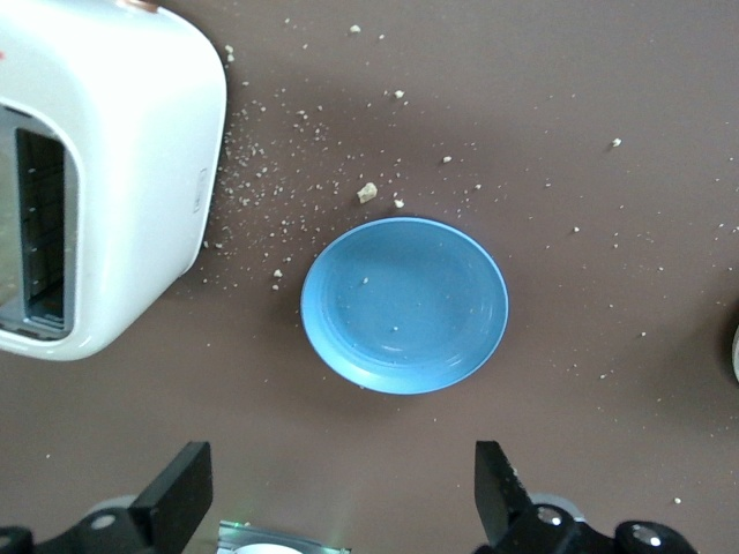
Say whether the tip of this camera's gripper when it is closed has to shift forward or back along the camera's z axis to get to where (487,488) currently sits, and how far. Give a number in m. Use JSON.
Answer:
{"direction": "back", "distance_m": 0.031}

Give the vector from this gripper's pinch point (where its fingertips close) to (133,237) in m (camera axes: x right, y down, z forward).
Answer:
(-0.139, -0.090, 0.113)

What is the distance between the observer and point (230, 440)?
0.56 m

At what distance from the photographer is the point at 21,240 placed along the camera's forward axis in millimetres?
264

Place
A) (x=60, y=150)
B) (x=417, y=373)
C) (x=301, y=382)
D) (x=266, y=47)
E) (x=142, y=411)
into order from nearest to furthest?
(x=60, y=150), (x=266, y=47), (x=417, y=373), (x=301, y=382), (x=142, y=411)

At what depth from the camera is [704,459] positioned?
21.02 inches

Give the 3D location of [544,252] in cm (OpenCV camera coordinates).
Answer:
(16.0, -2.8, 41.8)

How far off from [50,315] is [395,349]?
0.985 feet

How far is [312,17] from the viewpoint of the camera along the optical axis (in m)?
0.34

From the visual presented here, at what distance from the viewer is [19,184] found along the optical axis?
24.8 cm

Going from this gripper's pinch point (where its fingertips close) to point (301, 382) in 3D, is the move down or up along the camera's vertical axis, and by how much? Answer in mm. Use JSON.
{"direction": "down", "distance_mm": 52}

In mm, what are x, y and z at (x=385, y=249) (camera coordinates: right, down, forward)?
(11, -30, 416)

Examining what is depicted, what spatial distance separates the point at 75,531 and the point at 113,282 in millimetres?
210

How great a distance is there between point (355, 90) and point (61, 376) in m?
0.47

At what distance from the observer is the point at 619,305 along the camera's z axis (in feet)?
1.45

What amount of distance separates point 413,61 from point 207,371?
386mm

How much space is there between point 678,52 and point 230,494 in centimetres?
68.9

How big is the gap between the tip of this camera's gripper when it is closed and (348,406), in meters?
0.37

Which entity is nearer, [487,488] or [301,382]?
[487,488]

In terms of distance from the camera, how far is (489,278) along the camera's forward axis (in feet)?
1.35

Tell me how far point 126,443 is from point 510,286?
1.688 ft

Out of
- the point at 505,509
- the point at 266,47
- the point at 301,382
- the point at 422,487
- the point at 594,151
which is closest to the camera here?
the point at 505,509

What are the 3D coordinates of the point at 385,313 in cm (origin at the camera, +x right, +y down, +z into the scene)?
(1.2, 3.2, 45.2)

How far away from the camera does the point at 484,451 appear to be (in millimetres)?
140

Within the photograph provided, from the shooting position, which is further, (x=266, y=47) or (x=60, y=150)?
(x=266, y=47)

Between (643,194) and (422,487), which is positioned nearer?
(643,194)

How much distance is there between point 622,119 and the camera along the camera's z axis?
0.36m
